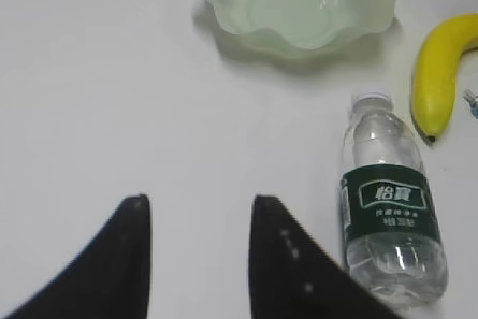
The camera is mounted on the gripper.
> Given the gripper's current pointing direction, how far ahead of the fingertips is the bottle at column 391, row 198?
7.9in
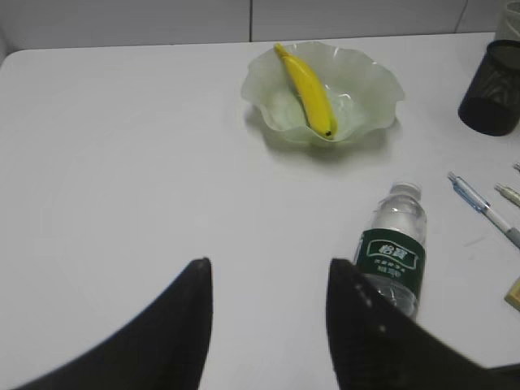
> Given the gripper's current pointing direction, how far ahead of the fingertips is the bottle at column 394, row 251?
8.2in
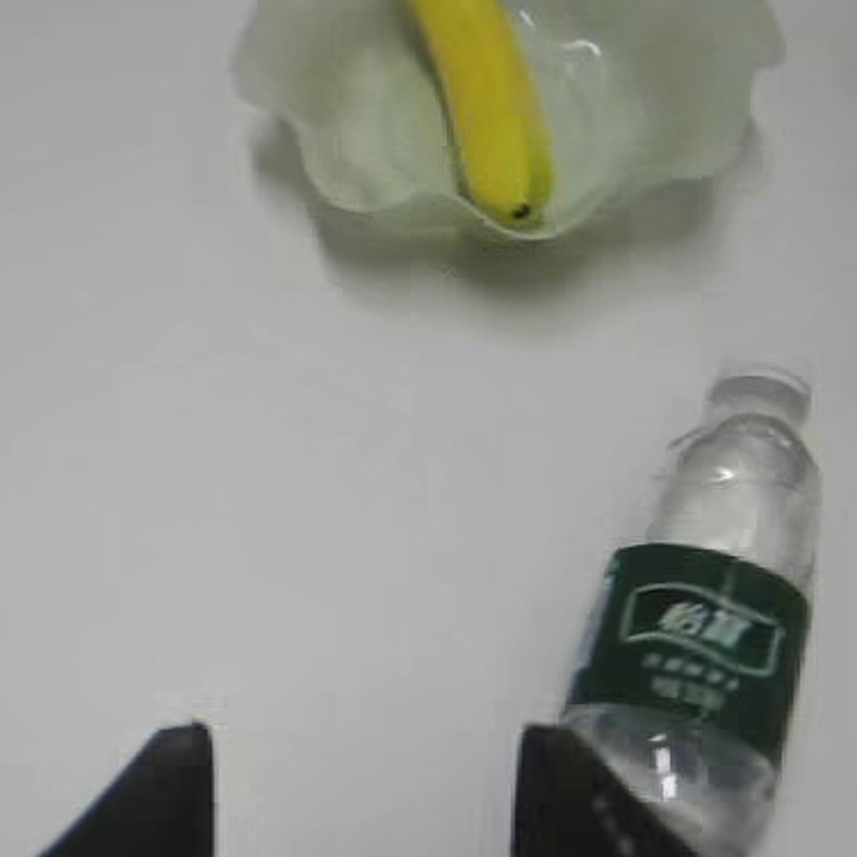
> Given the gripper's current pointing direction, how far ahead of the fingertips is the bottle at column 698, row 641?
7.1in
